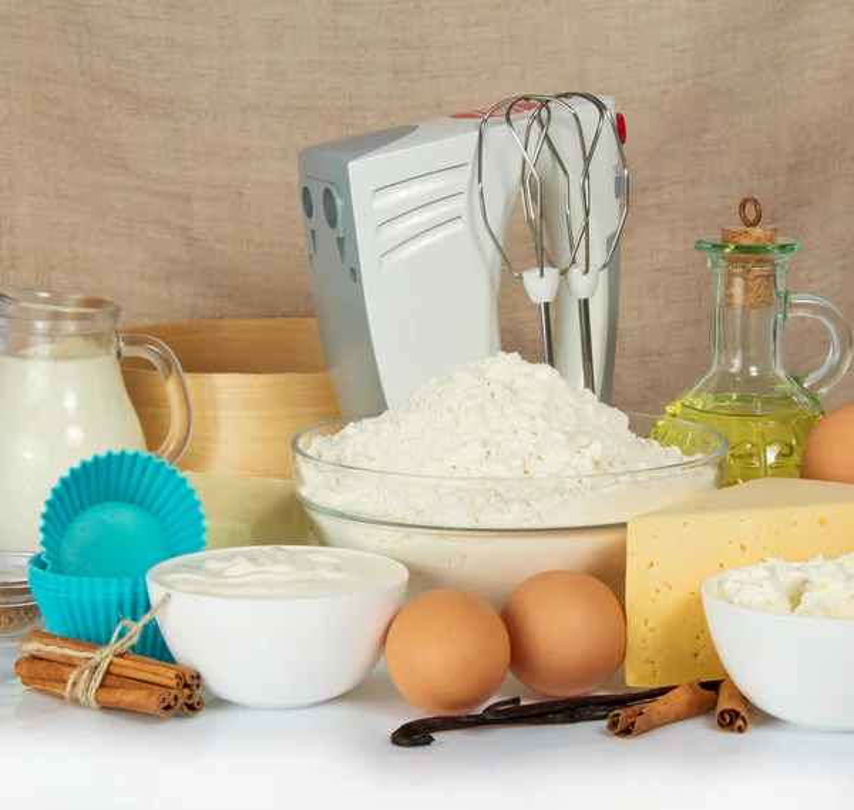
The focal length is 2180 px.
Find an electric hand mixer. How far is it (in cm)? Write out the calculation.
Pixel: (453, 238)
Edges: (316, 309), (626, 170)
Apparent span = √((626 - 316)² + (309 - 170)²) = 340 px
True span ≈ 16.3 cm
Distance = focal length · true span / apparent span = 2180 · 16.3 / 340 = 104.5 cm
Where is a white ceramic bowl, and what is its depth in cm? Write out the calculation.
Pixel: (281, 634)
Edges: (167, 642), (386, 628)
Apparent span = √((386 - 167)² + (642 - 628)²) = 219 px
True span ≈ 8.3 cm
Distance = focal length · true span / apparent span = 2180 · 8.3 / 219 = 82.6 cm
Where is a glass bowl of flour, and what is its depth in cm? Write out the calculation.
Pixel: (497, 479)
Edges: (296, 487), (723, 466)
Apparent span = √((723 - 296)² + (487 - 466)²) = 428 px
True span ≈ 17.3 cm
Distance = focal length · true span / apparent span = 2180 · 17.3 / 428 = 88.1 cm
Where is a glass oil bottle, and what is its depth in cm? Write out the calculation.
Pixel: (756, 355)
Edges: (756, 201), (756, 477)
Apparent span = 477 - 201 = 276 px
True span ≈ 12.9 cm
Distance = focal length · true span / apparent span = 2180 · 12.9 / 276 = 101.9 cm
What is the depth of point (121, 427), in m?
1.006
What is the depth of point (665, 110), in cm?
133.4
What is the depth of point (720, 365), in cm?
102.3
